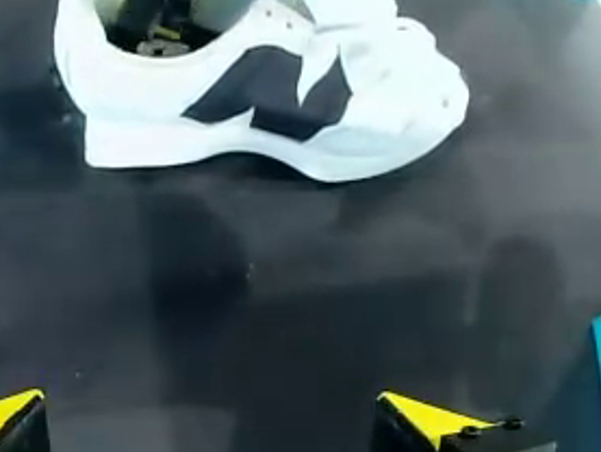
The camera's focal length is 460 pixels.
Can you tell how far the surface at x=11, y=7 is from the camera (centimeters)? 32.4 centimeters from the camera.
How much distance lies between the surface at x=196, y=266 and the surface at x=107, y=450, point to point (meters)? They're about 0.129 meters apart.
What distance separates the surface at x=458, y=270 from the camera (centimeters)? Roughly 32.3 centimeters.
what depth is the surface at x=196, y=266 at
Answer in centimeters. I'd say 28.2 centimeters.
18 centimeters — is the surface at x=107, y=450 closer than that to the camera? no
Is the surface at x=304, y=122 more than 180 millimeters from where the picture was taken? yes
